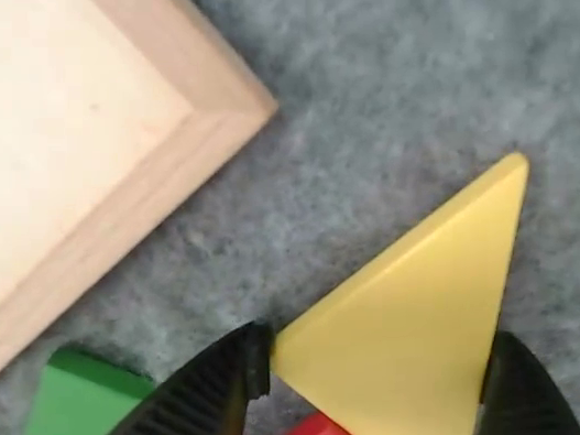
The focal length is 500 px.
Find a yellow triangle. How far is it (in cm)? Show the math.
Pixel: (389, 352)
Endpoints: (325, 297), (493, 333)
Size in pixels = sqrt((493 - 325)^2 + (333 - 297)^2) = 172 px
Actual size ≈ 3.6 cm
Distance = focal length * actual size / size in pixels = 500 * 3.6 / 172 = 10.5 cm
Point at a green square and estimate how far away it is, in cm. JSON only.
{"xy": [87, 395], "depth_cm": 12.3}
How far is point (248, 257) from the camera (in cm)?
11.2
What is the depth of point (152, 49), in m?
0.082
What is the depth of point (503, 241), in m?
0.098
